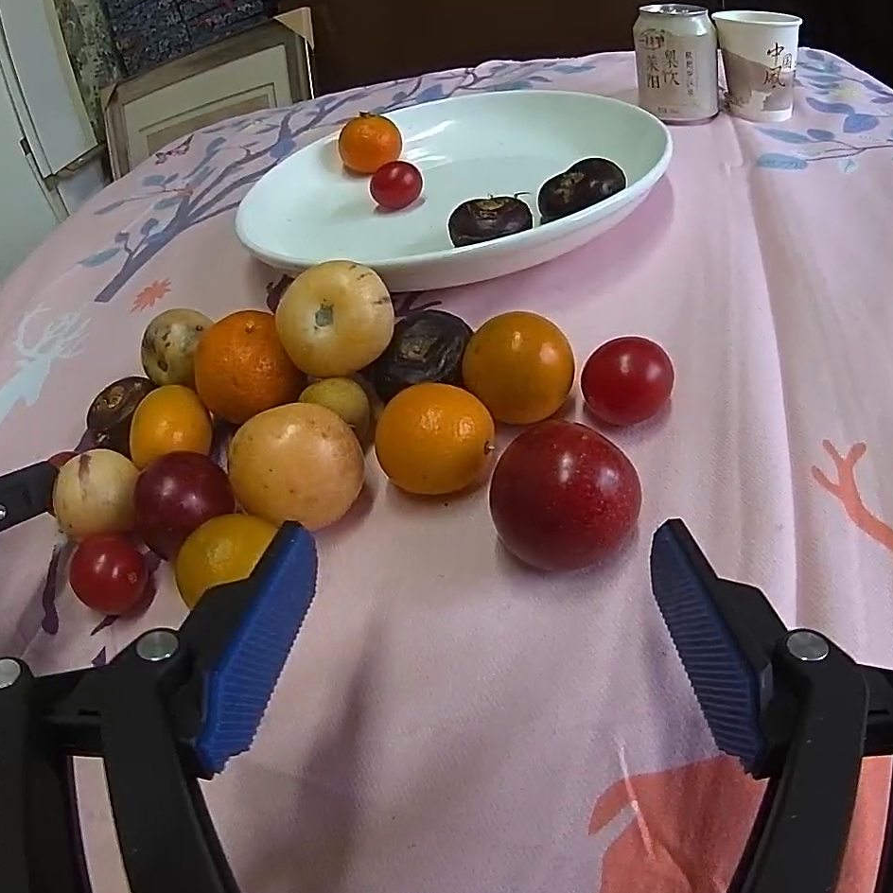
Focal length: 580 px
> Suppose one were moved onto the camera's line of sight to the other, both keeping their distances. Which of the larger red fruit at pixel (564,496) or the paper cup would do the blocking? Return JSON.
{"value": "the larger red fruit"}
> Compared with panning right, does panning the camera left carry less or more chance of the dark red apple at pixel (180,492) blocking the middle of the view? Return JSON.
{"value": "more"}
> On the horizontal interval spanning the centers of the dark red apple and the larger red fruit at pixel (564,496), which end, right or left, is the dark red apple at? Return JSON.
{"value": "left"}
> Suppose a robot drags the paper cup a little to the right. Relative to the image, is that toward the centre or away from the centre? Return JSON.
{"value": "away from the centre"}
> If the larger red fruit at pixel (564,496) slid into the paper cup, which way would the paper cup get knocked from the camera's view, right or left? Return JSON.
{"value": "right"}
